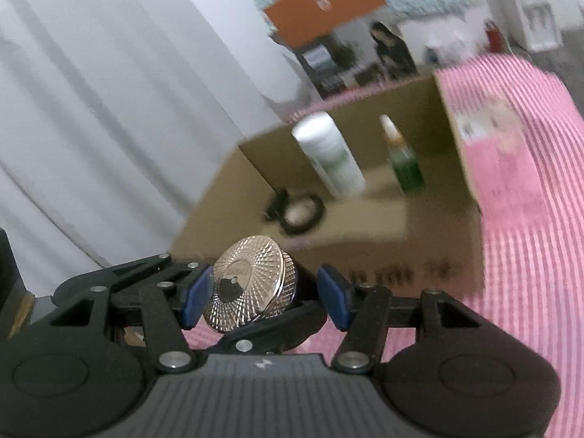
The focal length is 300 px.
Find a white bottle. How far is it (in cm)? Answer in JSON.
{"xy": [317, 134], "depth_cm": 34.3}
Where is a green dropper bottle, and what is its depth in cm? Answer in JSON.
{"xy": [402, 157], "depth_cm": 30.2}
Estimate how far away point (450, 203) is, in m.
0.29
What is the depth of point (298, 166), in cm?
45.2
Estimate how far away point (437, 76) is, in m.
0.27
